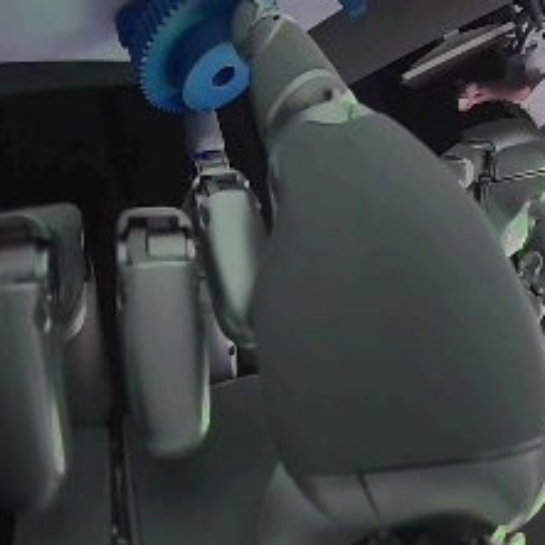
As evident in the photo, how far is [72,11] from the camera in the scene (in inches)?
4.20

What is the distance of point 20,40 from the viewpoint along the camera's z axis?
105 mm

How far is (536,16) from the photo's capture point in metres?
0.819

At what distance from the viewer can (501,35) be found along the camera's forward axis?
3.645 feet

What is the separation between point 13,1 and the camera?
0.083 metres

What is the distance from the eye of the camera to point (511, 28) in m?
1.058

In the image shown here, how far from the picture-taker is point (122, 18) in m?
0.122

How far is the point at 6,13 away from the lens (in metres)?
0.086
